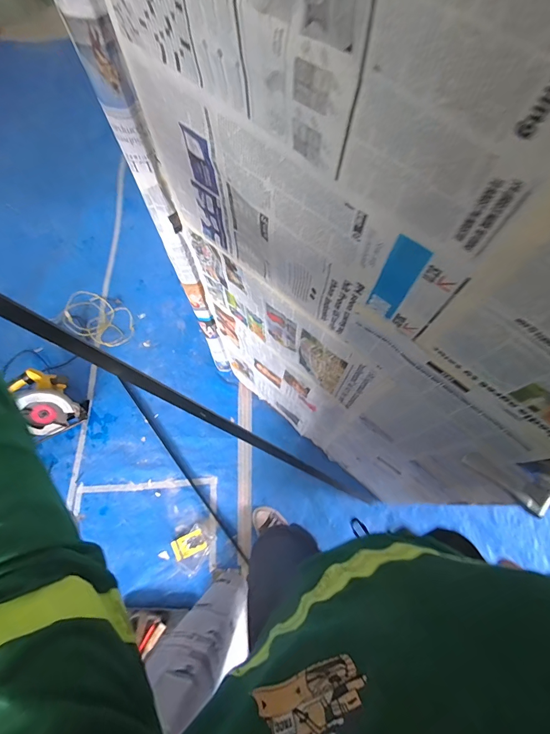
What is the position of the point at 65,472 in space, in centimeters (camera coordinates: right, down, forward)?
(-82.3, 41.5, 141.2)

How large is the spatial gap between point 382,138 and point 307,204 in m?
0.13

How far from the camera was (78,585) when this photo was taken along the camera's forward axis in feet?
0.94

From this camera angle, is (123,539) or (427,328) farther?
(123,539)

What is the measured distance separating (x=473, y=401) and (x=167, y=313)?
1.46 meters

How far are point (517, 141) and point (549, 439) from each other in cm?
34.7

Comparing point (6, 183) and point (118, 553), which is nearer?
point (118, 553)

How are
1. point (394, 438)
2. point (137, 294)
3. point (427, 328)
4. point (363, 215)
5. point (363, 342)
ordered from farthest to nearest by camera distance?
point (137, 294) → point (394, 438) → point (363, 342) → point (427, 328) → point (363, 215)

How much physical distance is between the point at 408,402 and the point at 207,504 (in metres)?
1.03

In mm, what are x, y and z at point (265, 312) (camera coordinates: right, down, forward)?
(-20, -113, 754)

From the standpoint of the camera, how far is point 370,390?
684mm

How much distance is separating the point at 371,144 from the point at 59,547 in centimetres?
43.2

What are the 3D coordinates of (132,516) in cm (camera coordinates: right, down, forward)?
(-54.2, 56.5, 136.4)

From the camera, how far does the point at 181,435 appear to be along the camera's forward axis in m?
1.47

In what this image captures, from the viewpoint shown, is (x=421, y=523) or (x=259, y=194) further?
(x=421, y=523)

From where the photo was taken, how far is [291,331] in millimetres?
731

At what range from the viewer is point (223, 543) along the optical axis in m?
1.32

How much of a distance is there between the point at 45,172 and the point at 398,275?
214.8 cm

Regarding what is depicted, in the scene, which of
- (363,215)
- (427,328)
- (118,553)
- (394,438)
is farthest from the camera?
(118,553)

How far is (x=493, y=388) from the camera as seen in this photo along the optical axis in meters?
0.43

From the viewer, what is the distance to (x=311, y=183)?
0.39 meters

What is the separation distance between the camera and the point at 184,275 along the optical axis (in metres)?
0.92

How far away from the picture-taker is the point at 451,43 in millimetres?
217
